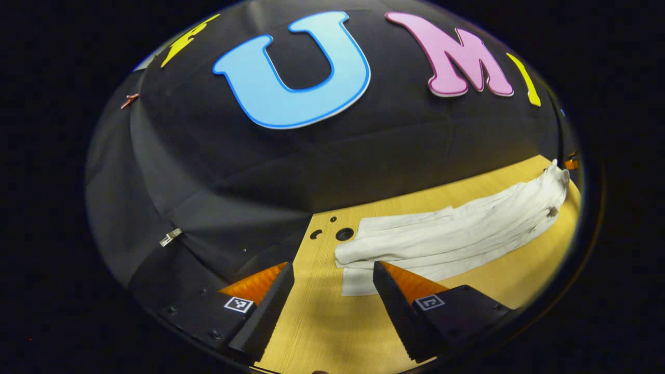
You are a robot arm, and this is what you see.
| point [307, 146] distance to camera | 35 centimeters |
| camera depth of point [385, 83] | 24 centimeters |
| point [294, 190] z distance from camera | 46 centimeters |
